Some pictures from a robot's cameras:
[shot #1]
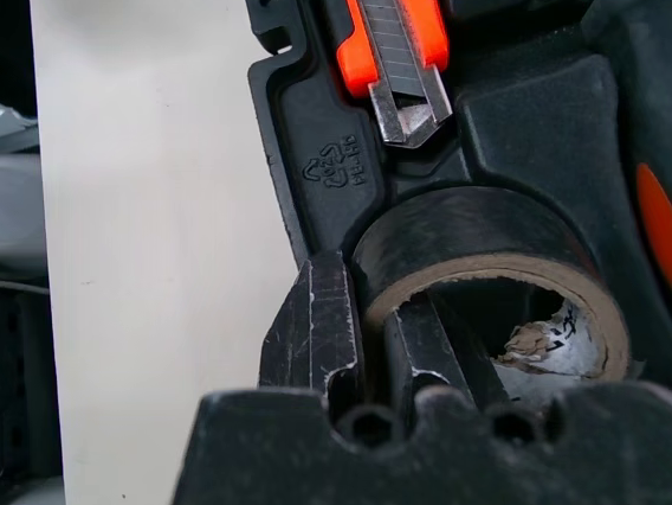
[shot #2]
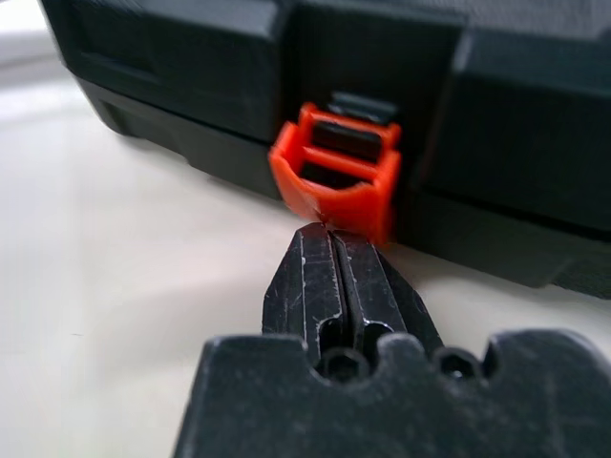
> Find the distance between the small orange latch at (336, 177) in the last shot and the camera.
0.084 metres.
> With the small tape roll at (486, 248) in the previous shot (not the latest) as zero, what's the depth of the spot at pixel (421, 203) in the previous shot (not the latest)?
0.027 metres.
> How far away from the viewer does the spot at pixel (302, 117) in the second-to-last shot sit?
0.114 metres.
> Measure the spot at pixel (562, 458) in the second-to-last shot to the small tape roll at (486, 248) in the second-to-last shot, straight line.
0.037 metres.
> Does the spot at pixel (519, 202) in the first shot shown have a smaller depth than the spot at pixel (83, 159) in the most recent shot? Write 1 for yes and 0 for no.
1
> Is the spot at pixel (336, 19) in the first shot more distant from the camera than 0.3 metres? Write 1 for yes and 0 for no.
0
